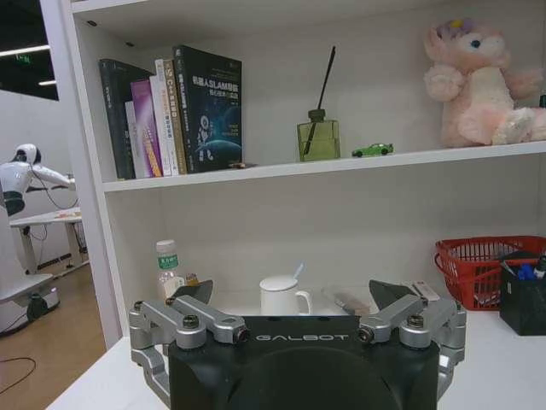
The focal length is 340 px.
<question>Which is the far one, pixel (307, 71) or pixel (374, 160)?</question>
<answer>pixel (307, 71)</answer>
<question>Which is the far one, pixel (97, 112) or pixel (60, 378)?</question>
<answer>pixel (60, 378)</answer>
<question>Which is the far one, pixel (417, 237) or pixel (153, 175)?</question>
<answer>pixel (417, 237)</answer>
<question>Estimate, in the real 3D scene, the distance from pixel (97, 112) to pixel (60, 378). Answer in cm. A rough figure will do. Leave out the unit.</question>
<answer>75</answer>
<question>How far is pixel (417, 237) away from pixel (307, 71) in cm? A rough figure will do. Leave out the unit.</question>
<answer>20</answer>
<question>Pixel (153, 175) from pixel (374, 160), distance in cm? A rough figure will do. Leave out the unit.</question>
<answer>18</answer>
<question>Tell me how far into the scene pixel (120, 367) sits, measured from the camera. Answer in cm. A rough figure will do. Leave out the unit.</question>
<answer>25</answer>
